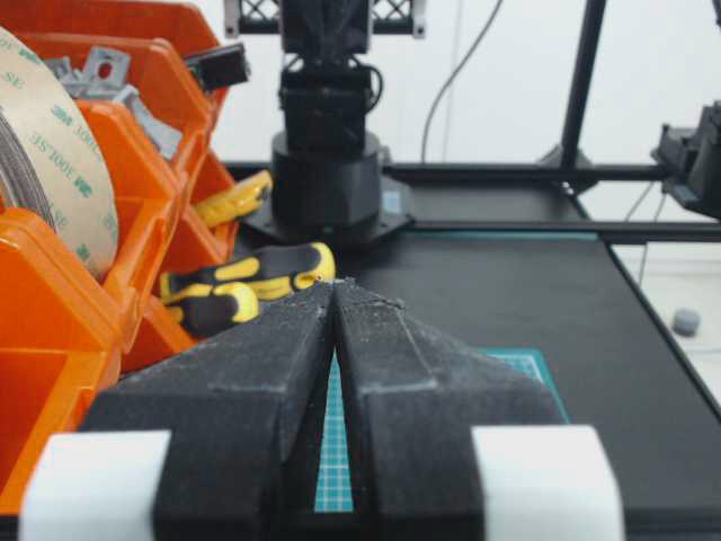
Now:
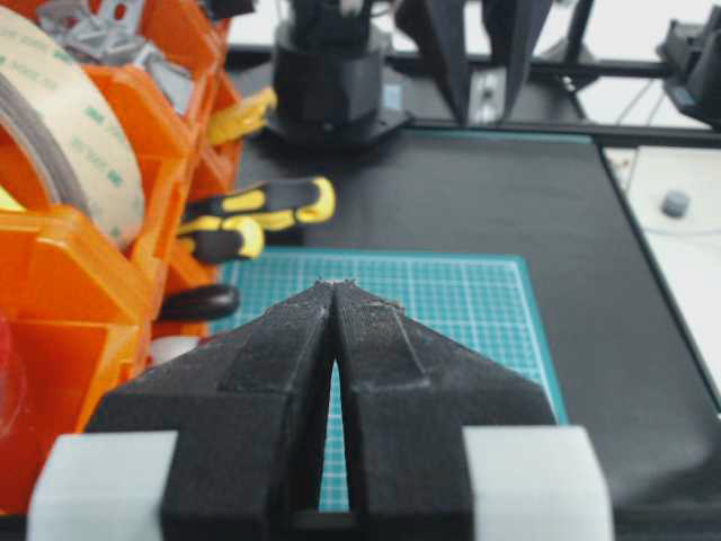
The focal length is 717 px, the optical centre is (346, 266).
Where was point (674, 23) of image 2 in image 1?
[666, 127]
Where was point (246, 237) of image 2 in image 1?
[239, 301]
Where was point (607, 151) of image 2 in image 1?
[615, 248]
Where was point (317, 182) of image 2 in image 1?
[316, 246]
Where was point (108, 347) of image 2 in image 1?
[66, 379]
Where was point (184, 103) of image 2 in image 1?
[170, 150]
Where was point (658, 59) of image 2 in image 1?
[654, 162]
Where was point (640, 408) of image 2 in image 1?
[688, 503]
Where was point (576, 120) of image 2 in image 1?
[580, 219]
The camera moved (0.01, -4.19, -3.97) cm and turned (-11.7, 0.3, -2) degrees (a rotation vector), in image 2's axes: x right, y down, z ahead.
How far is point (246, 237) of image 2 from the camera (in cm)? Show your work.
In image 1: (239, 301)
Lens distortion: small
Corrected for the turn = (239, 301) rotated by (11.7, -0.3, 2) degrees = (235, 150)
Shift in y = 150 - 237 = -87 px
Pixels from centre = 150 - 266 = -116 px
Depth = (focal length * move down - pixels from centre * move ahead) / shift = (717 * (-4.19) - (-116) * (-3.97)) / (-87) = (-3004.23 - 460.52) / (-87) = -3464.75 / (-87) = 39.8 cm
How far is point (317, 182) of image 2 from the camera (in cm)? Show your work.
In image 1: (316, 246)
Lens distortion: small
Corrected for the turn = (316, 246) rotated by (11.7, -0.3, 2) degrees = (315, 95)
Shift in y = 95 - 182 = -87 px
Pixels from centre = 95 - 266 = -171 px
Depth = (focal length * move down - pixels from centre * move ahead) / shift = (717 * (-4.19) - (-171) * (-3.97)) / (-87) = (-3004.23 - 678.87) / (-87) = -3683.1 / (-87) = 42.3 cm
